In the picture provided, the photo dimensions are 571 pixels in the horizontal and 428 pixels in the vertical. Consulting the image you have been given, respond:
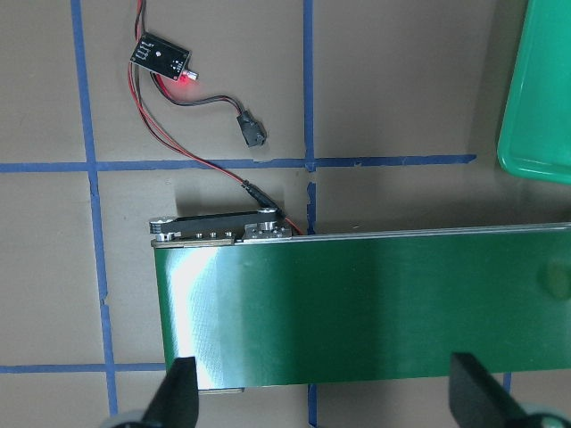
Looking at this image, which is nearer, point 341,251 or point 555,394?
point 341,251

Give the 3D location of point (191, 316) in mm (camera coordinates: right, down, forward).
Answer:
(-95, 99, 406)

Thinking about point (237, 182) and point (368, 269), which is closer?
point (368, 269)

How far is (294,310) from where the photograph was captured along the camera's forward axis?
0.408 metres

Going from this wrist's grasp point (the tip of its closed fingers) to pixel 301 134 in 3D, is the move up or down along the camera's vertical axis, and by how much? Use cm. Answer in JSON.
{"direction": "up", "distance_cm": 14.7}

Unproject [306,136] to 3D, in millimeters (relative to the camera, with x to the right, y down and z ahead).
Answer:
(20, -86, 453)

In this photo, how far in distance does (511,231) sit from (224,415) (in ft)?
1.268

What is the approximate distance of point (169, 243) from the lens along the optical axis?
0.395 m

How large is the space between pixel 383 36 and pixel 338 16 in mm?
51

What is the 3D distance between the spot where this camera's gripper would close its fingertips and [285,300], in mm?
248

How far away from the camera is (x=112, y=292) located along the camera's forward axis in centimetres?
47.7

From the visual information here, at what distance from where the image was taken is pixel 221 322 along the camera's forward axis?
40.8 cm

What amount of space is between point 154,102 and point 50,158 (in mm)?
131

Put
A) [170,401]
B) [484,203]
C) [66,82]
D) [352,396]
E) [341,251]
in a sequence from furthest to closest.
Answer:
1. [352,396]
2. [484,203]
3. [66,82]
4. [341,251]
5. [170,401]

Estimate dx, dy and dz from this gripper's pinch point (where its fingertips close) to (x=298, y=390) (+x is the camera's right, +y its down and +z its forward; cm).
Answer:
(0.0, 15.4, 34.0)

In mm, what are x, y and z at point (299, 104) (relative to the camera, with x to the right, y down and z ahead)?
(12, -120, 447)

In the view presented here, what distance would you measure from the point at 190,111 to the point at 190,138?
0.093 feet

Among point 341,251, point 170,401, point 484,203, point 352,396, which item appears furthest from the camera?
point 352,396

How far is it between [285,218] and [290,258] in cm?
7.1

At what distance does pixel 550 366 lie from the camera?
1.392ft

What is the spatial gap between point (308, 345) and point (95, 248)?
0.261 m

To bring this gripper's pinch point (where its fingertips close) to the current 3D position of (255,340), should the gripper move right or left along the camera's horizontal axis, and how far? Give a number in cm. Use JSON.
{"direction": "left", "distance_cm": 4.5}

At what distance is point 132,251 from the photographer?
470mm

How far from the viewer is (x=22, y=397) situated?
1.630 ft

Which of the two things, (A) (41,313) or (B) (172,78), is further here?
(A) (41,313)

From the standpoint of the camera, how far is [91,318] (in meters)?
0.482

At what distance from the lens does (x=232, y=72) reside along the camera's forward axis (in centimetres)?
44.0
